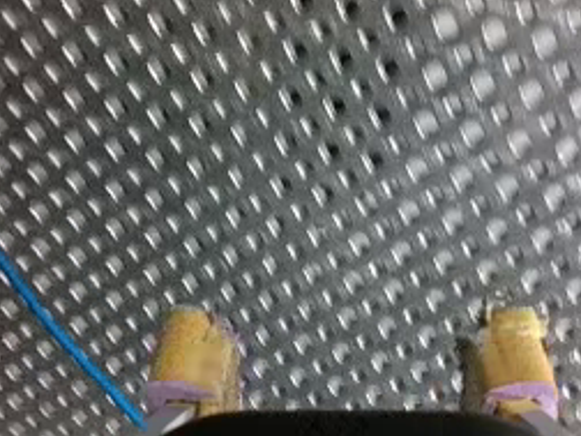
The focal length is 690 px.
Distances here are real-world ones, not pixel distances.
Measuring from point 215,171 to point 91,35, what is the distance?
0.080 meters

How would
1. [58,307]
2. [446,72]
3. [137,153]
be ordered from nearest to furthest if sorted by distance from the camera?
[446,72], [137,153], [58,307]

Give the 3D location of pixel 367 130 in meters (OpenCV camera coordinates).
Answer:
(0.034, -0.038, 0.302)

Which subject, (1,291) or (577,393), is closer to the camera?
(577,393)

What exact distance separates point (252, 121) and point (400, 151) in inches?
2.65

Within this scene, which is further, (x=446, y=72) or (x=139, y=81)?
(x=139, y=81)

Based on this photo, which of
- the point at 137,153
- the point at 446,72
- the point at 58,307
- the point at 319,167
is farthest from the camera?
the point at 58,307

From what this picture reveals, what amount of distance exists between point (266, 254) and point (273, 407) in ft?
0.290

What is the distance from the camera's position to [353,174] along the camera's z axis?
31.1 centimetres

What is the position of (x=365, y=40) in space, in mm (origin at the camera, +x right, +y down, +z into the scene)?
(31, -74, 289)

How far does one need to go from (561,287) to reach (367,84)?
0.411 feet

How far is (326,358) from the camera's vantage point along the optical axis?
0.348m

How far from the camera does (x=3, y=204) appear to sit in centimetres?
36.3

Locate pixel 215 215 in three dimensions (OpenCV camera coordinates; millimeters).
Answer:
(-36, -1, 335)

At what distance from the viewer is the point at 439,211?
1.006 feet

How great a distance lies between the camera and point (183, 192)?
0.335m

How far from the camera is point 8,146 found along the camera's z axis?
350 mm

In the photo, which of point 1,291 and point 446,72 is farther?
point 1,291

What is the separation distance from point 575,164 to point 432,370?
0.120 meters

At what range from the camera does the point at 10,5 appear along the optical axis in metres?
0.323

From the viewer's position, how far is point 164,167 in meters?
0.333

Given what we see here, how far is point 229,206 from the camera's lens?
1.088 feet
